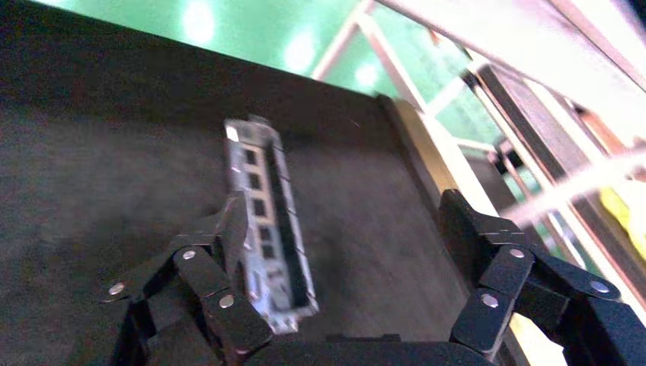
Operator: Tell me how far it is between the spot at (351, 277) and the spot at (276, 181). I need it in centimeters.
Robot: Roughly 8.0 centimeters.
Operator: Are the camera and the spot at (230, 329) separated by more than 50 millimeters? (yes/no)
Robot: Yes
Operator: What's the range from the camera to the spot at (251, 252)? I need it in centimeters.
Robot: It's roughly 18.7 centimeters from the lens.
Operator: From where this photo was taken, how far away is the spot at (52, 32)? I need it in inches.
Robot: 7.0 inches or so.
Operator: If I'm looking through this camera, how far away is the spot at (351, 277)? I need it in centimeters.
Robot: 21.8 centimeters.
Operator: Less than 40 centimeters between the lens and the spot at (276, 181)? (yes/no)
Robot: Yes
